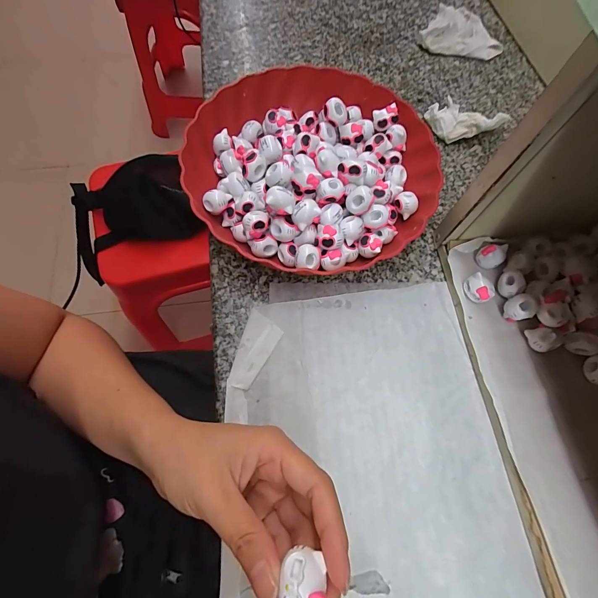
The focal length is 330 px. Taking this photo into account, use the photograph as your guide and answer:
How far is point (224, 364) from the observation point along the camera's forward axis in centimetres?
28.8

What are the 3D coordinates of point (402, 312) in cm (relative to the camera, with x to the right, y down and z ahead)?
(9.7, 1.3, 31.2)

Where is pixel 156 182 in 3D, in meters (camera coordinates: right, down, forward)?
(-0.253, -0.205, 0.586)

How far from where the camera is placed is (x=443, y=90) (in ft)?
1.452

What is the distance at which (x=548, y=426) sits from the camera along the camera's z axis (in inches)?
10.58

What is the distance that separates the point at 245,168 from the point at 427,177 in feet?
0.590

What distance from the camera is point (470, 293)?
29.9cm

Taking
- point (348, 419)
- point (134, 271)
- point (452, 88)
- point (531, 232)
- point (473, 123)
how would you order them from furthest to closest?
point (134, 271)
point (452, 88)
point (473, 123)
point (531, 232)
point (348, 419)

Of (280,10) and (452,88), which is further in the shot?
(280,10)

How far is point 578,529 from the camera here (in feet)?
0.790

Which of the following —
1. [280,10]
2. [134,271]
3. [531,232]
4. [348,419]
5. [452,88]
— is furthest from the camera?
[134,271]

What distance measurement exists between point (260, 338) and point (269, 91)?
0.929 feet

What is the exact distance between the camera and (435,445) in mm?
270

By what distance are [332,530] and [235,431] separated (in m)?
0.071

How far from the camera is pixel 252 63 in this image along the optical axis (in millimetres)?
446

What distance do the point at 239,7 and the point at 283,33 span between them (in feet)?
0.272

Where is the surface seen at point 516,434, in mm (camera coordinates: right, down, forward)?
(171, 106, 260)

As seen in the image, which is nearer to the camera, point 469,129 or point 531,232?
point 531,232

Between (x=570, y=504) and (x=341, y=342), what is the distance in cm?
20.6

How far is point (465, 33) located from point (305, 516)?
2.081 ft

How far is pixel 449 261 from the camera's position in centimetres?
31.8

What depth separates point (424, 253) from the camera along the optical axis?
342 mm

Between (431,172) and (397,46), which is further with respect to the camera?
(397,46)
